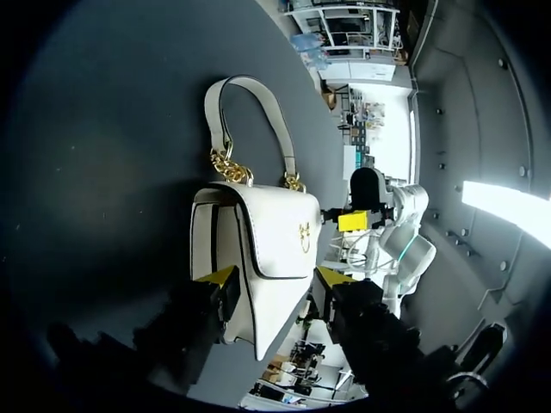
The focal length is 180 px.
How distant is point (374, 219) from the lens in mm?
242

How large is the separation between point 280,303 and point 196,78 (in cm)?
19.5

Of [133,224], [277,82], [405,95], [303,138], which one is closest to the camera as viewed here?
[133,224]

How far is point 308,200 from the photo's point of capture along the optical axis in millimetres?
225

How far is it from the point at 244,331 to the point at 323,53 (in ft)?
12.401

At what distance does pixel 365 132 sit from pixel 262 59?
5.824m

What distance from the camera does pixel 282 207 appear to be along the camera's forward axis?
0.494ft

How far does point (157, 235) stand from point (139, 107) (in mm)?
81

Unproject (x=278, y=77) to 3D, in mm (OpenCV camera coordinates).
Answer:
(5, -191, 224)

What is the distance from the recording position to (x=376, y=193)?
302 millimetres

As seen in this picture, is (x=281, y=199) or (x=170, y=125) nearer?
(x=170, y=125)

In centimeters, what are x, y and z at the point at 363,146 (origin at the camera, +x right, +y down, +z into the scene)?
(267.4, -175.4, 487.2)

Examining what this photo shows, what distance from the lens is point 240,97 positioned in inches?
6.25

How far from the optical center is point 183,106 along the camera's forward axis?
0.103 meters

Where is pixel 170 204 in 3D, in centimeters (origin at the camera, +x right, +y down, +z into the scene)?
(-7.0, 0.0, 10.7)

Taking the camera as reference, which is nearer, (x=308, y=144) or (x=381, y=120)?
(x=308, y=144)

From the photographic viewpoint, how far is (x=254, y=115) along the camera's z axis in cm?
18.6

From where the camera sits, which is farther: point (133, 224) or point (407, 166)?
point (407, 166)

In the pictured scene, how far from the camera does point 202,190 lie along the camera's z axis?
115 millimetres

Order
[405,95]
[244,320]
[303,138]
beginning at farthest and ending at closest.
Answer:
[405,95] → [303,138] → [244,320]

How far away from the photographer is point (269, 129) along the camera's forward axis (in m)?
0.220

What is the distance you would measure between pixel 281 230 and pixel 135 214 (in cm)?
10.5

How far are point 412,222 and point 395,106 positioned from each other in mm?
6345
